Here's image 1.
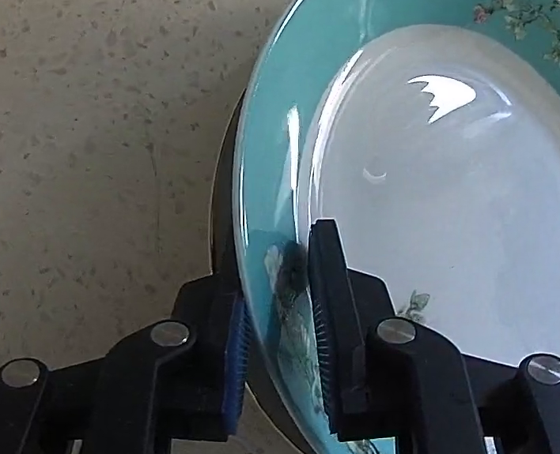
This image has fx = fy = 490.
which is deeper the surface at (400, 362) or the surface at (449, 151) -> the surface at (449, 151)
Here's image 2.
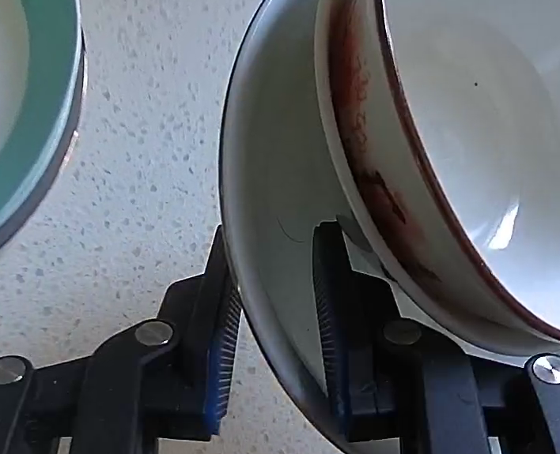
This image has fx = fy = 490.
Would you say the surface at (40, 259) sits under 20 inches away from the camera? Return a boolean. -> true
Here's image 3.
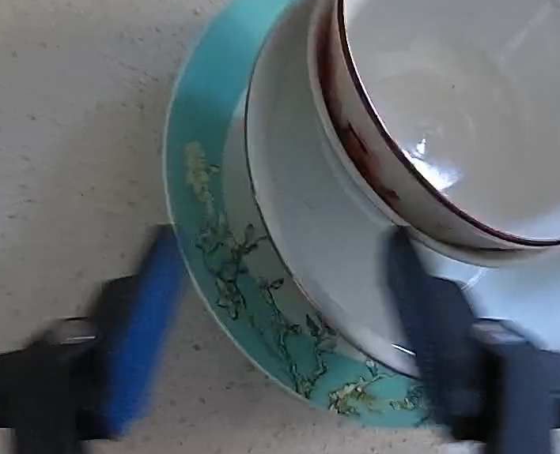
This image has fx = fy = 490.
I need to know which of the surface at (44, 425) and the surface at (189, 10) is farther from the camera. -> the surface at (189, 10)
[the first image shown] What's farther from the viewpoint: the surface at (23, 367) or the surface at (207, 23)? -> the surface at (207, 23)
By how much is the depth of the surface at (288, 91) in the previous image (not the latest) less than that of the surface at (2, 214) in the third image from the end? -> 0.9 inches
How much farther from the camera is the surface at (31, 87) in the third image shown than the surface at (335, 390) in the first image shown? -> 4.8 inches
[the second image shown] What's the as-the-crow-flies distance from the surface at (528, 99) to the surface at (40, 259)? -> 8.4 inches
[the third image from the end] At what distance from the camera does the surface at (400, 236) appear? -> 6.6 inches
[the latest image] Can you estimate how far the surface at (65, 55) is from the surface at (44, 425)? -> 7.7 inches
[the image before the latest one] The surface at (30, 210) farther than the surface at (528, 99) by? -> 2.3 inches
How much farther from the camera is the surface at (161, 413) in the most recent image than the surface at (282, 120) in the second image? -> 3.2 inches
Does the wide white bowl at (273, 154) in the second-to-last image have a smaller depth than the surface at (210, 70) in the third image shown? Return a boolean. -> true
